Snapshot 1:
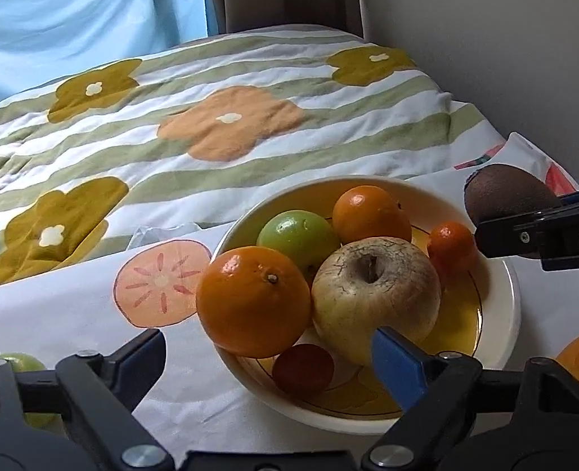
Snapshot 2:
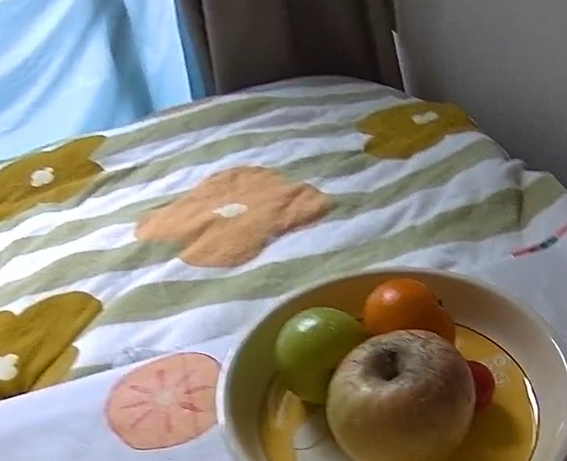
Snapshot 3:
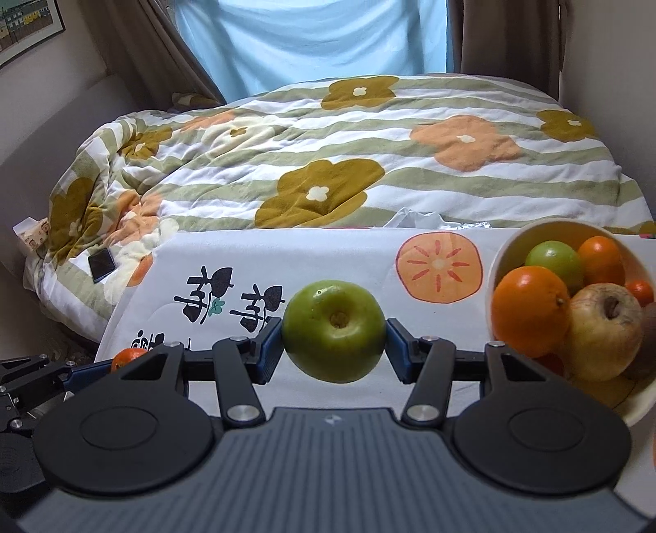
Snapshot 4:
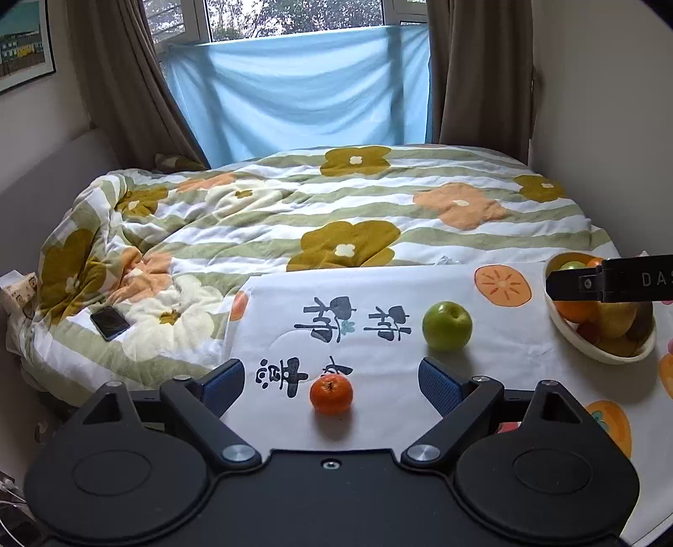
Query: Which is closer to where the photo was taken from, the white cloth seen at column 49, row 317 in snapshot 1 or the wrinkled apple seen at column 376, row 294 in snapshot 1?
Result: The wrinkled apple
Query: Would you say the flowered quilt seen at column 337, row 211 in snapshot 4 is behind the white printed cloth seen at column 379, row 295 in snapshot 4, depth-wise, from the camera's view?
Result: Yes
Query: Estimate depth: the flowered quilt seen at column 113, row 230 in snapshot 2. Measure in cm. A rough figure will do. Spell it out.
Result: Ninety-five centimetres
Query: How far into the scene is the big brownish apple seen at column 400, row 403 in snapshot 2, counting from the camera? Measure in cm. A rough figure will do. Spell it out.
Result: Twenty-seven centimetres
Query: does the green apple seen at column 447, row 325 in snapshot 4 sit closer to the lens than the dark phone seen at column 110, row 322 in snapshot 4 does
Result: Yes
